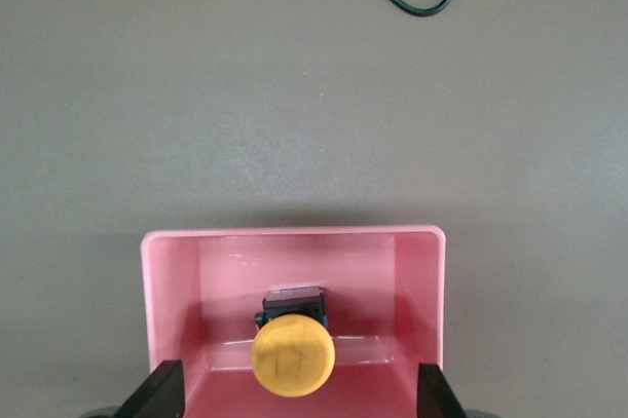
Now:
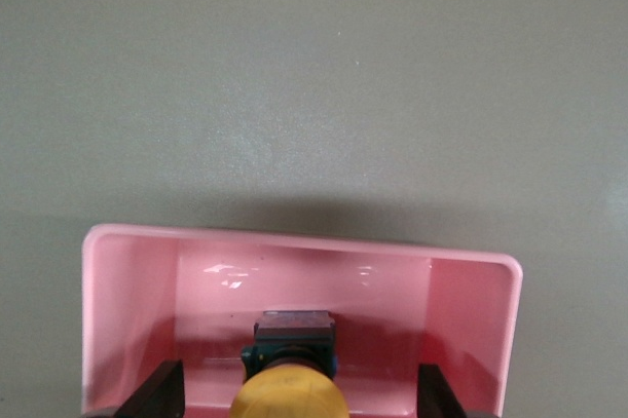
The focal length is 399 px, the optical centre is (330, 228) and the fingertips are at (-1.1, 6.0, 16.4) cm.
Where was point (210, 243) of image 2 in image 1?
[226, 240]
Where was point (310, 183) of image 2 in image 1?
[295, 189]
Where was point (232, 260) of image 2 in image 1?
[243, 253]
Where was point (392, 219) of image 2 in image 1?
[360, 210]
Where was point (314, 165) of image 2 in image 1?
[296, 175]
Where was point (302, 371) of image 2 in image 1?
[297, 317]
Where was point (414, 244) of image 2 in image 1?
[374, 224]
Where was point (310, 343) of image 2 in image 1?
[305, 306]
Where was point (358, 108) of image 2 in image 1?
[325, 128]
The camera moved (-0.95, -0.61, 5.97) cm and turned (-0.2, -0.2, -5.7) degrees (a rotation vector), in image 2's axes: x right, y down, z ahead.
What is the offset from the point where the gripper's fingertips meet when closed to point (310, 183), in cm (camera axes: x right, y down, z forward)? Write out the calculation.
Match in image 1: (295, 189)
Lens distortion: small
With the camera's turn undone = (295, 189) rotated by (0.2, 0.2, 5.7) degrees = (301, 184)
Disparity in x = 301 - 310 = -9 px, too small to triangulate
Depth: about 19.9 cm
Right of the camera = (x - centre x) * depth / focal length = (310 - 330) * 19.9 / 399 = -1.0 cm
Down from the camera = (y - centre y) * depth / focal length = (183 - 228) * 19.9 / 399 = -2.2 cm
Offset = (right, down, depth) - fingertips = (-1.0, -2.2, 19.9) - (-1.1, 6.0, 16.4) = (0.1, -8.2, 3.5) cm
Between the fingers? no
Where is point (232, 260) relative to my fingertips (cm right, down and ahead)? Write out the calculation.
Match in image 1: (243, 253)
Lens distortion: small
With the camera's turn undone = (243, 253) rotated by (0.2, 0.2, 5.7) degrees = (242, 243)
Disparity in y = 243 - 260 = -17 px
Pixels from centre = 243 - 228 = 15 px
Depth = (focal length * move down - pixels from centre * move ahead) / disparity = (399 * (-0.61) - 15 * 5.97) / (-17) = (-243.39 - 89.55) / (-17) = -332.94 / (-17) = 19.6 cm
Right of the camera = (x - centre x) * depth / focal length = (232 - 330) * 19.6 / 399 = -4.8 cm
Down from the camera = (y - centre y) * depth / focal length = (260 - 228) * 19.6 / 399 = 1.6 cm
Offset = (right, down, depth) - fingertips = (-4.8, 1.6, 19.6) - (-1.1, 6.0, 16.4) = (-3.7, -4.4, 3.2) cm
Between the fingers? no
